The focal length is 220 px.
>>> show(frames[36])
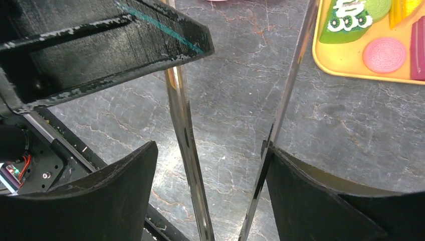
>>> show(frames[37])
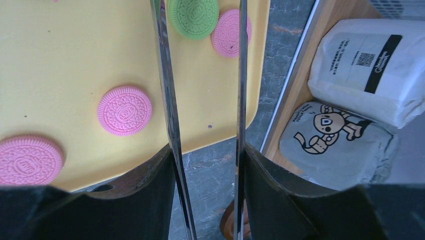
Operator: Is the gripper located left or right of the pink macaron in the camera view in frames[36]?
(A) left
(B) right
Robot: A
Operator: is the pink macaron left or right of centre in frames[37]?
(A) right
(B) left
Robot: B
